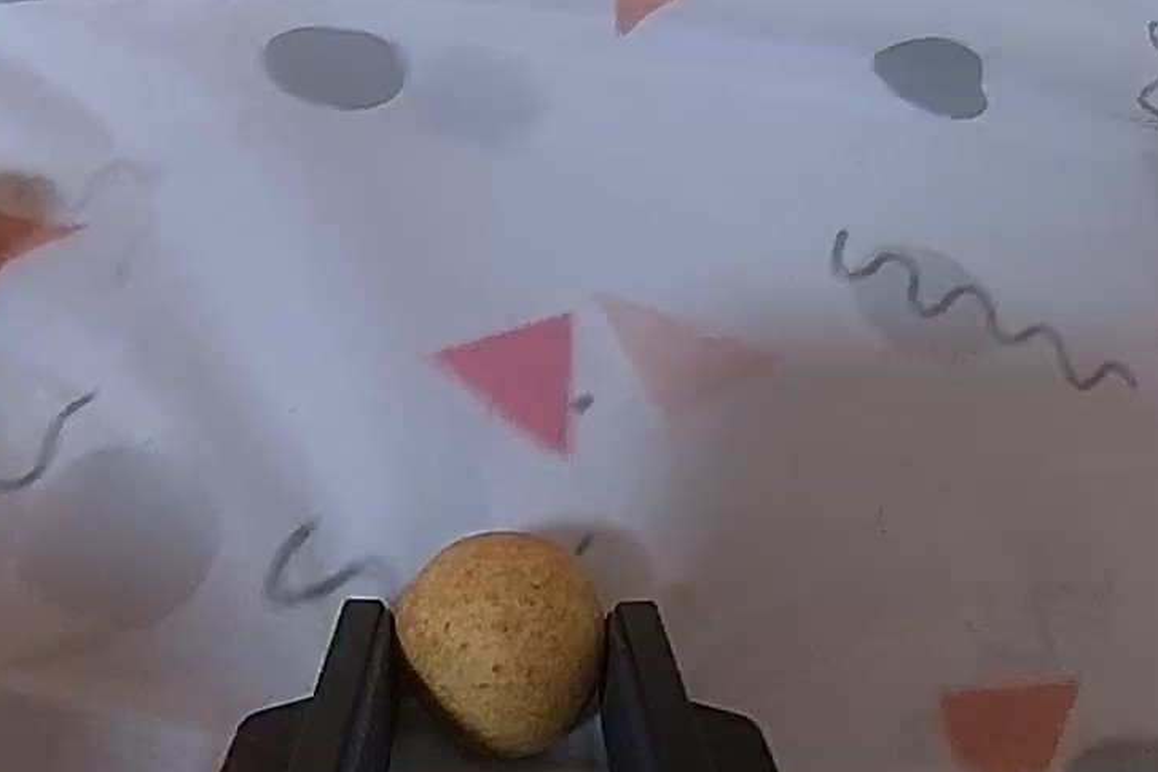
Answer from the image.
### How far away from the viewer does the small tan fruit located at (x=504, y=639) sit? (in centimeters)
About 11.0 cm from the camera.

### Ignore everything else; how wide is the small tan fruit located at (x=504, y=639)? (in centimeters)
About 2.6 cm across.

